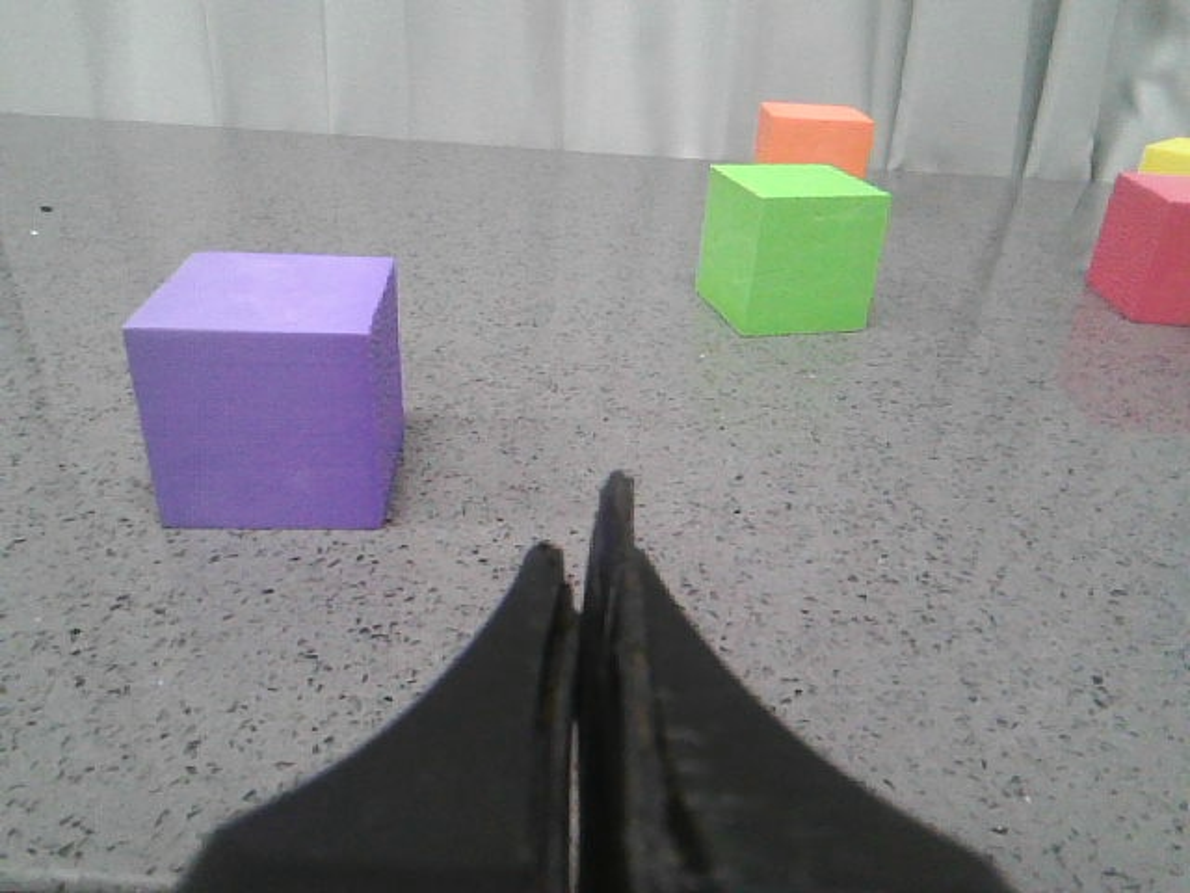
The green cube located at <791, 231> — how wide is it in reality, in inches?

Probably around 3.1in.

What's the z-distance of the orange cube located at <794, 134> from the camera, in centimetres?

56.8cm.

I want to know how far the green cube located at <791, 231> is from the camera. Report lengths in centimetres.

I'd say 38.3cm.

